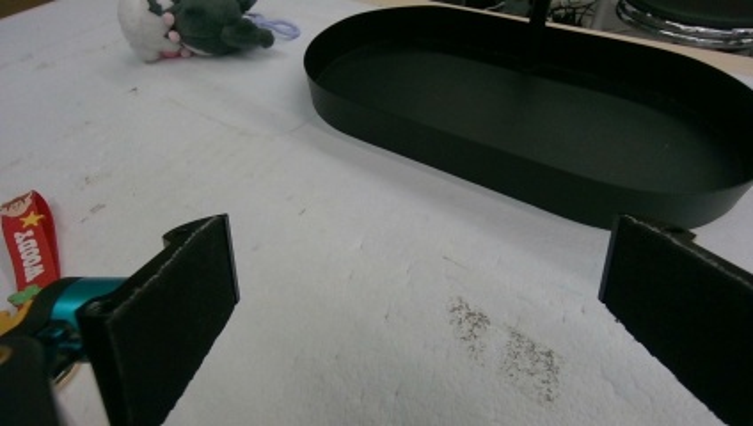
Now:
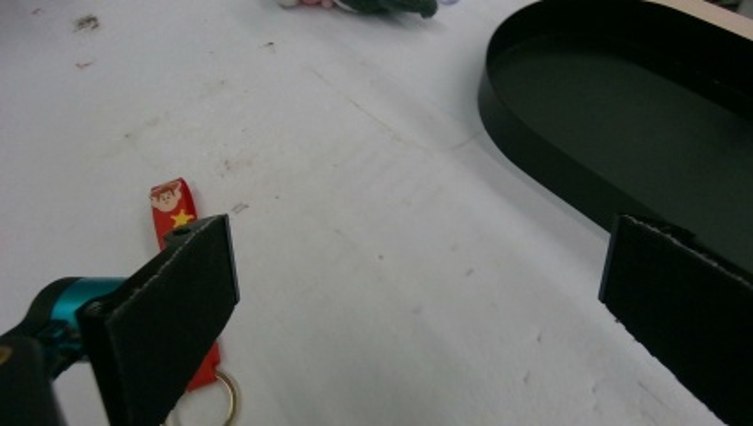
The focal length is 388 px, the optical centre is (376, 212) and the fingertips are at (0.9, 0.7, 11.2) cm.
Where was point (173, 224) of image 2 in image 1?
[22, 225]
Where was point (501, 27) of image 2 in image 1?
[315, 40]
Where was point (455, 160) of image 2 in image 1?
[292, 138]
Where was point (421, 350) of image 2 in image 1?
[259, 275]
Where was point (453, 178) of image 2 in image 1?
[290, 151]
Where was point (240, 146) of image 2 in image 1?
[101, 164]
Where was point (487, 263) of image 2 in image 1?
[317, 202]
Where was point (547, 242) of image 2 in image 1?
[368, 178]
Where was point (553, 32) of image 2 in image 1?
[369, 44]
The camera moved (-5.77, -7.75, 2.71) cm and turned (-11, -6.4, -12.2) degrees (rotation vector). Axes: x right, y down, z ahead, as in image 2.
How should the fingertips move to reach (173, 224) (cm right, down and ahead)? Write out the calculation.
Same point in image 1: (22, 225)
Lens distortion: small
Corrected for the turn = (22, 225) rotated by (11, 6.4, 12.2) degrees = (98, 86)
Parallax in y = 86 - 224 = -138 px
Pixels from centre = 86 - 212 = -126 px
Depth = (focal length * move down - pixels from centre * move ahead) / parallax = (388 * (-7.75) - (-126) * 2.71) / (-138) = (-3007 - (-341.46)) / (-138) = -2665.54 / (-138) = 19.3 cm
Right of the camera = (x - centre x) * depth / focal length = (173 - 376) * 19.3 / 388 = -10.1 cm
Down from the camera = (y - centre y) * depth / focal length = (224 - 212) * 19.3 / 388 = 0.6 cm
Offset = (right, down, depth) - fingertips = (-10.1, 0.6, 19.3) - (0.9, 0.7, 11.2) = (-11.0, -0.1, 8.1) cm
If I closed now, would that point be between the fingertips? no
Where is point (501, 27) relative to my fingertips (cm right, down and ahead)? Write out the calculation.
Same point in image 1: (315, 40)
Lens distortion: small
Corrected for the turn = (315, 40) rotated by (11, 6.4, 12.2) degrees = (404, -62)
Parallax in x = 404 - 501 = -97 px
Pixels from centre = 404 - 376 = 28 px
Depth = (focal length * move right - pixels from centre * move ahead) / parallax = (388 * (-5.77) - 28 * 2.71) / (-97) = (-2238.76 - 75.88) / (-97) = -2314.64 / (-97) = 23.9 cm
Right of the camera = (x - centre x) * depth / focal length = (501 - 376) * 23.9 / 388 = 7.7 cm
Down from the camera = (y - centre y) * depth / focal length = (27 - 212) * 23.9 / 388 = -11.4 cm
Offset = (right, down, depth) - fingertips = (7.7, -11.4, 23.9) - (0.9, 0.7, 11.2) = (6.8, -12.1, 12.7) cm
If I closed now, would that point be between the fingertips? no
